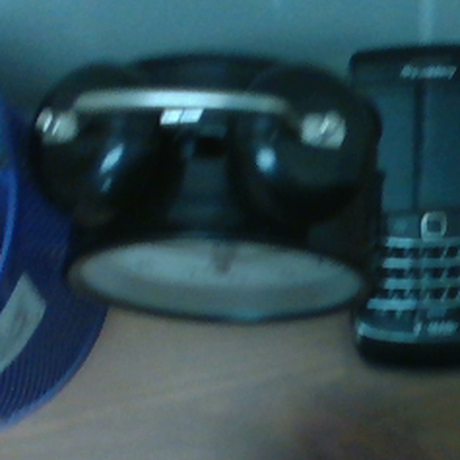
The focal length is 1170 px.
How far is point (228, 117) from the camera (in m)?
0.293
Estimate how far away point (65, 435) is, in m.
0.403
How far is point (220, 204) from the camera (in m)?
0.312
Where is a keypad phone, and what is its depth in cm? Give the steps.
Position in the image: (437, 193)
Endpoints: (432, 45), (439, 359)
Apparent size = √((439 − 432)² + (359 − 45)²) = 314 px
Actual size ≈ 10.9 cm
Depth = focal length × actual size ÷ apparent size = 1170 × 10.9 ÷ 314 = 40.6 cm
